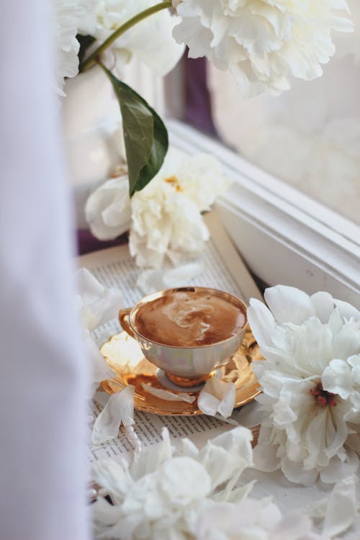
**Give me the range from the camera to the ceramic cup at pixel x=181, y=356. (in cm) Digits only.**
84

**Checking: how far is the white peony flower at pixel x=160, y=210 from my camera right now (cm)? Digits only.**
102

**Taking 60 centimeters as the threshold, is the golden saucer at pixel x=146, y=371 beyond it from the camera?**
Yes.

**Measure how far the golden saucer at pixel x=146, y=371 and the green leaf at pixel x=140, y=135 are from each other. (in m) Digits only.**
0.21

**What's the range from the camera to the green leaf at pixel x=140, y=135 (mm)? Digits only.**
931

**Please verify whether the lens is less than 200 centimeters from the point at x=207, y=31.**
Yes.

